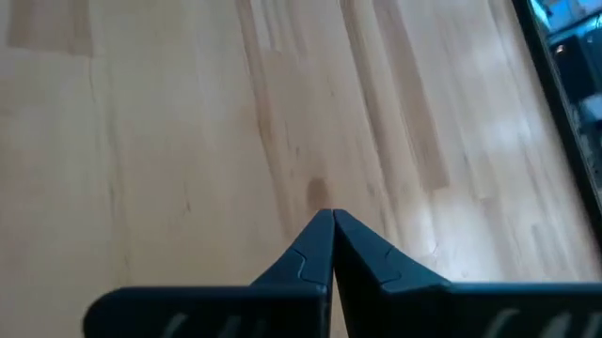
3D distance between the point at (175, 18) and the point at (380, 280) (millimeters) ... 185
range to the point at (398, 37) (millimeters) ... 298
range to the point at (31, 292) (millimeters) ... 117
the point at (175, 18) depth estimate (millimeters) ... 177
